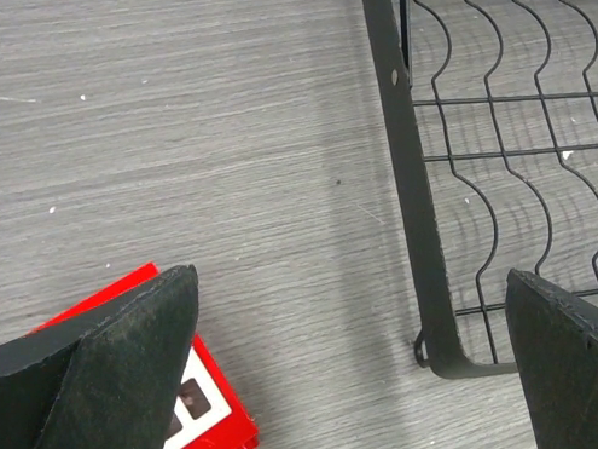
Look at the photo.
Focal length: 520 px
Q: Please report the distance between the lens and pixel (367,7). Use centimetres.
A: ~31.2 centimetres
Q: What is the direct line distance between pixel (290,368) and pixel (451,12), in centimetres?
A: ~26.8 centimetres
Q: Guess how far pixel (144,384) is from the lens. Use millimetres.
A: ~118 millimetres
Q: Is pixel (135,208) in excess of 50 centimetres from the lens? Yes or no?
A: No
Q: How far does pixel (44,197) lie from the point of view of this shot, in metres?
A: ~0.303 metres
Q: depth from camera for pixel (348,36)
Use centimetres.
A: ~35.2 centimetres
